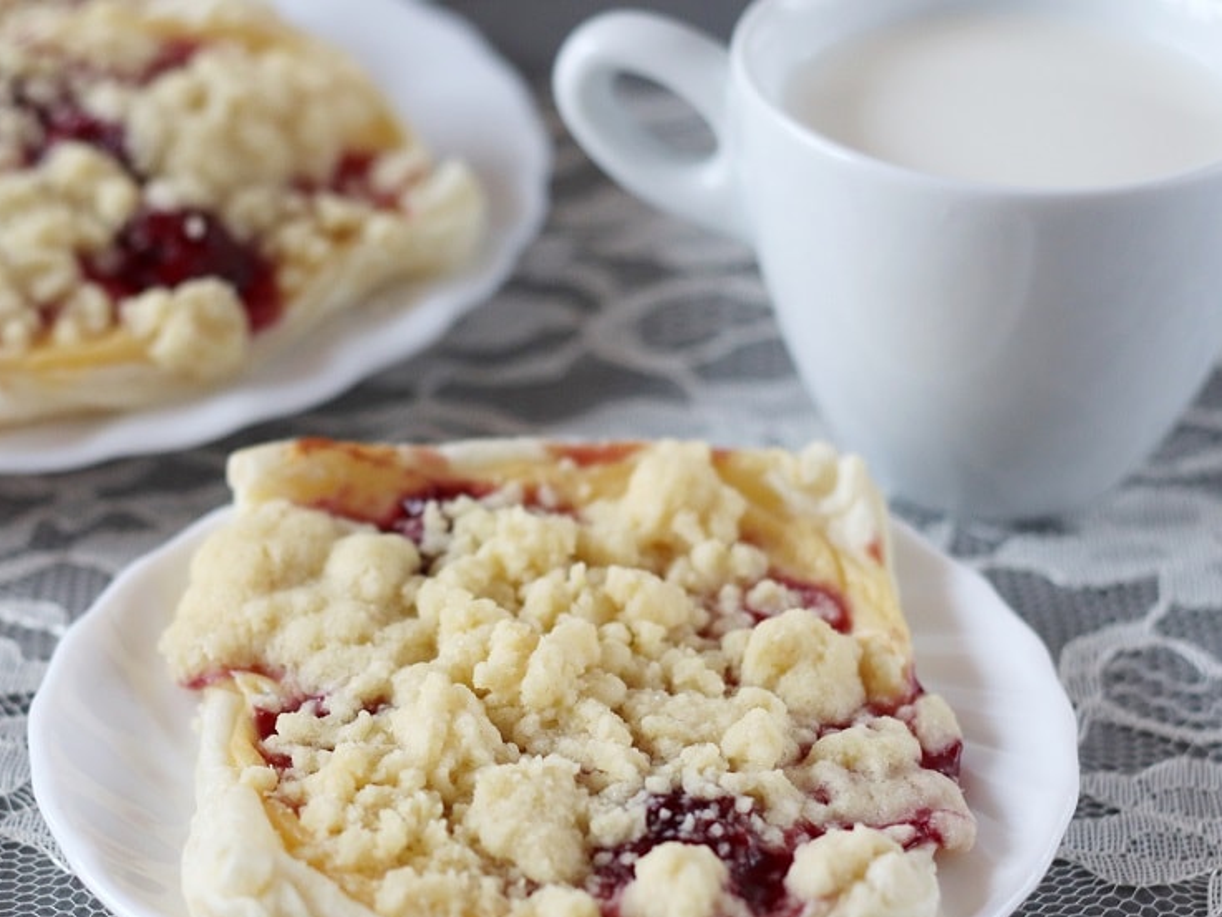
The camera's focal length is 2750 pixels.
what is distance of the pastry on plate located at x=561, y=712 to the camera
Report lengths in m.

Approx. 0.398m

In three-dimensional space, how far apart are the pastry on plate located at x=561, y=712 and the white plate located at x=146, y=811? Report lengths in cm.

Approx. 6.2cm

